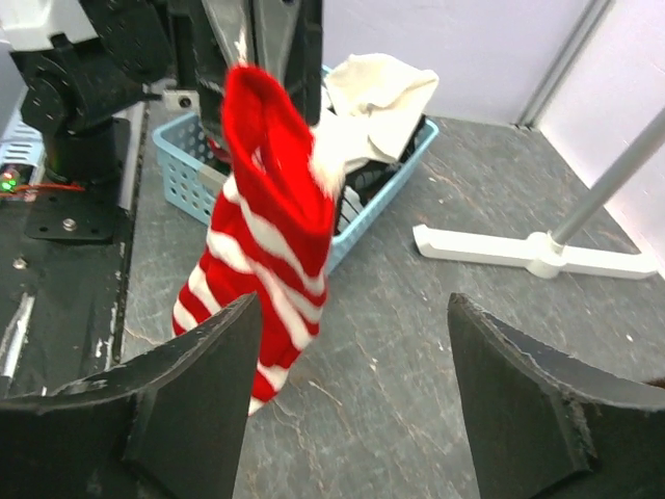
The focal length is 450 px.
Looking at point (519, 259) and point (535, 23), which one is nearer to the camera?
point (519, 259)

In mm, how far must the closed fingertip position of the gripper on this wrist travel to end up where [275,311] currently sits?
48

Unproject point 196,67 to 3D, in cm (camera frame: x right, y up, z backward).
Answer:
(-6.2, 8.3, -20.8)

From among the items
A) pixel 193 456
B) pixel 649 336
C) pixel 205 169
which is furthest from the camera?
pixel 649 336

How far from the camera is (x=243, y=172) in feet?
0.453

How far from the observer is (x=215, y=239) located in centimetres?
19.3

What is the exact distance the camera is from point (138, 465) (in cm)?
6.7

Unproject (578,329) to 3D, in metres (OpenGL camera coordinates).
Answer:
(0.289, -0.093, -0.509)

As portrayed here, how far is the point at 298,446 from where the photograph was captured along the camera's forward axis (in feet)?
1.133

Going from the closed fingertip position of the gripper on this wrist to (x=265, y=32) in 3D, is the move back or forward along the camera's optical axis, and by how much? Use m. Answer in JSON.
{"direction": "forward", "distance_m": 0.029}

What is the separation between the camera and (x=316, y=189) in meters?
0.135

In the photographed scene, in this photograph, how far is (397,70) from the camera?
46.3 cm

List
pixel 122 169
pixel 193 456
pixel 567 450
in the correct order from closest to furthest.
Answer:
pixel 567 450
pixel 193 456
pixel 122 169

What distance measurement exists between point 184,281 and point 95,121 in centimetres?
15.7

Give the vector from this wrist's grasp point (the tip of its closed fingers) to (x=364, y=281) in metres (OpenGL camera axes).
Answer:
(0.027, -0.017, -0.330)

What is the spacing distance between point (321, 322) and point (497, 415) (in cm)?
33.9

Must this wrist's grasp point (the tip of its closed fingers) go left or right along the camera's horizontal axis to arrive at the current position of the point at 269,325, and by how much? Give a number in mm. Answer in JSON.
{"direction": "left", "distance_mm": 34}

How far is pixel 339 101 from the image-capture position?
500mm

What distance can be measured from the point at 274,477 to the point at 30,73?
36.8cm

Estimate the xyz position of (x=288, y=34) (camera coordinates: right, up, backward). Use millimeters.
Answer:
(-17, 86, -181)

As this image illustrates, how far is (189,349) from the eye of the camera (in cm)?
9.6

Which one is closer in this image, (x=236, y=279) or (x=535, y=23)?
(x=236, y=279)

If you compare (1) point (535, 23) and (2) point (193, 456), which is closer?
(2) point (193, 456)

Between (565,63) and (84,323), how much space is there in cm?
88.9

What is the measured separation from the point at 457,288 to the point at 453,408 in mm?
149

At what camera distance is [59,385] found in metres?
0.335

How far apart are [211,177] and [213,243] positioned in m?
0.225
